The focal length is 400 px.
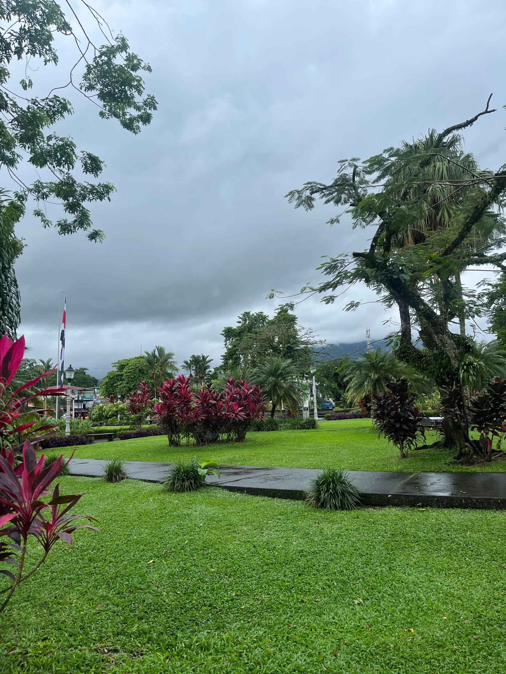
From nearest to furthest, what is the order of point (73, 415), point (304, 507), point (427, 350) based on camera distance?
point (304, 507) → point (427, 350) → point (73, 415)

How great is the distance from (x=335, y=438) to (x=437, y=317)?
6.82 meters

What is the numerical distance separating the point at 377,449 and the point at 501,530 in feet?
20.4

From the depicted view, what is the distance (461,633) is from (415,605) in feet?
0.96

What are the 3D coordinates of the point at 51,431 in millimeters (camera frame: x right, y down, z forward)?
(-1203, 563, 2393)

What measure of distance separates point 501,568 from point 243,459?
6517 mm

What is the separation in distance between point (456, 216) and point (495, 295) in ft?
8.44

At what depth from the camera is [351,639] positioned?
2.04 m

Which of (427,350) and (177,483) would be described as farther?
(427,350)

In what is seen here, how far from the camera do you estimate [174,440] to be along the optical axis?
12719 millimetres

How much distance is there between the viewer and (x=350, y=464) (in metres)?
7.21

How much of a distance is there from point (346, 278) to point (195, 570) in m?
5.23

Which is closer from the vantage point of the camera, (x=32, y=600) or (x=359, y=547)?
(x=32, y=600)

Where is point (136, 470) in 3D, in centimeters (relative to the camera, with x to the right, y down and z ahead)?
(-225, 257, 772)

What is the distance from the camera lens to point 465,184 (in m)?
4.74

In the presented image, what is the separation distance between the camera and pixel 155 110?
8.30 meters

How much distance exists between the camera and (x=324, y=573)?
9.11ft

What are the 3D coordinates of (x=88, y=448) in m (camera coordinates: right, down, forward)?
(-5.89, 4.01, 14.38)

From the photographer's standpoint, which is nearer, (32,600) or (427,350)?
(32,600)

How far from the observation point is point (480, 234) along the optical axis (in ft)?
23.5

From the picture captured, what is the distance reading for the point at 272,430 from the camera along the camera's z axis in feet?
61.9

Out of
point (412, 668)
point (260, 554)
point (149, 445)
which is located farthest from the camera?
point (149, 445)

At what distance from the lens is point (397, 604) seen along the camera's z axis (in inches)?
93.0
